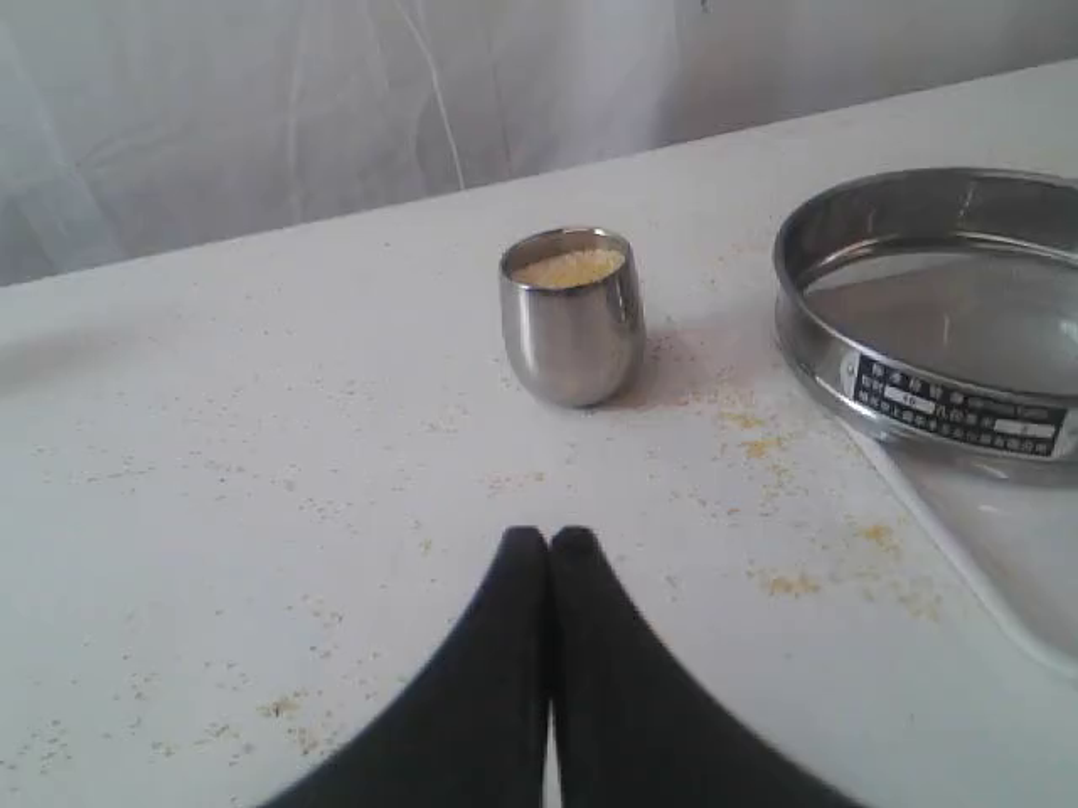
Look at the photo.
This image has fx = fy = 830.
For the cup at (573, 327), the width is 6.9 cm.
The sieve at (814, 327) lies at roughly 36.4 cm from the camera.
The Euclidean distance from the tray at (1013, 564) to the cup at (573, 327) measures 19.9 cm.
